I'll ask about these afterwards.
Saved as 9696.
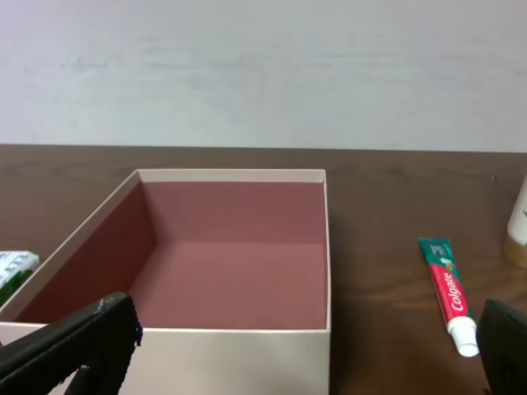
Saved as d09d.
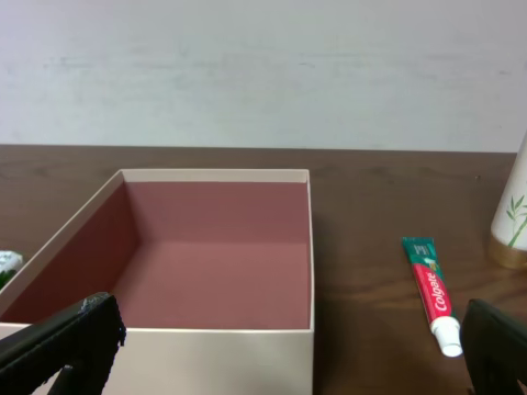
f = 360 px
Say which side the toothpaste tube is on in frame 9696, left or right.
Right.
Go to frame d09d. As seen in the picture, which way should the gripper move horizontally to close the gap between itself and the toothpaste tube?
Right.
